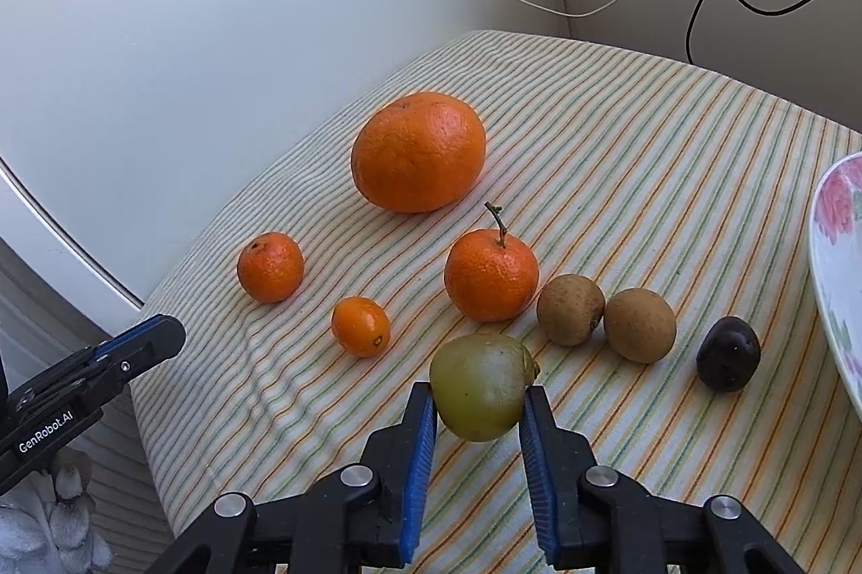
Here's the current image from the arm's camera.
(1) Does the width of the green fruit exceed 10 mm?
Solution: yes
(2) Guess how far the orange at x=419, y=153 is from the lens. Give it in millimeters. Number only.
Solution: 187
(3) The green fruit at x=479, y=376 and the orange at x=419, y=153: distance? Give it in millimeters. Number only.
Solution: 121
